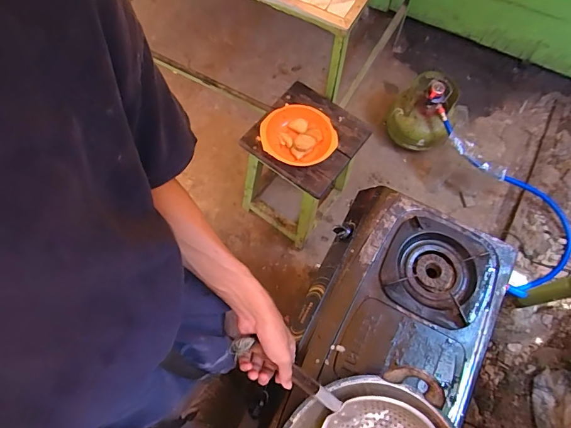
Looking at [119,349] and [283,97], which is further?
[283,97]

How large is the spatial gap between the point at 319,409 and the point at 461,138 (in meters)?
1.191

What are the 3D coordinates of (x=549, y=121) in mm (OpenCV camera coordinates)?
(1180, -411, 1721)

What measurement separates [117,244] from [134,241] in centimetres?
2.3

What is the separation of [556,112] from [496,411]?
132.0 cm

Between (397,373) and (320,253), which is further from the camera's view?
(320,253)

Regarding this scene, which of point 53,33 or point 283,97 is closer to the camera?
point 53,33

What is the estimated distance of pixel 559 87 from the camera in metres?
1.748

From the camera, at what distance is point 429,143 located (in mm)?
1532

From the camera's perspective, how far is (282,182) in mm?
1546

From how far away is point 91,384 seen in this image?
338mm

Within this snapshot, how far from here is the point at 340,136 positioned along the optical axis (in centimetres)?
114.9

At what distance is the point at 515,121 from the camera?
5.764ft

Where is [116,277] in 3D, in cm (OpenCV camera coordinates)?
(-13.0, 4.9, 29.6)

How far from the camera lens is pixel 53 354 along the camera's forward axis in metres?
0.280

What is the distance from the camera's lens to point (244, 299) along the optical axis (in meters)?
0.502

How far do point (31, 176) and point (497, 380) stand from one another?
1.520 m

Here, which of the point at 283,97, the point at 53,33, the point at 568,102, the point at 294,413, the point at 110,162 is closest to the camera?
the point at 53,33

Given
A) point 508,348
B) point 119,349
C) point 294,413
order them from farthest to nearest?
point 508,348
point 294,413
point 119,349

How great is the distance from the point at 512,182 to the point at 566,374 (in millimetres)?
697

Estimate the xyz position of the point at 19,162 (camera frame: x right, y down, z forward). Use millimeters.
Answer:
(-125, -24, 182)

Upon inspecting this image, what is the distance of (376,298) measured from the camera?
0.817 meters

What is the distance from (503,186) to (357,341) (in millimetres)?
1176
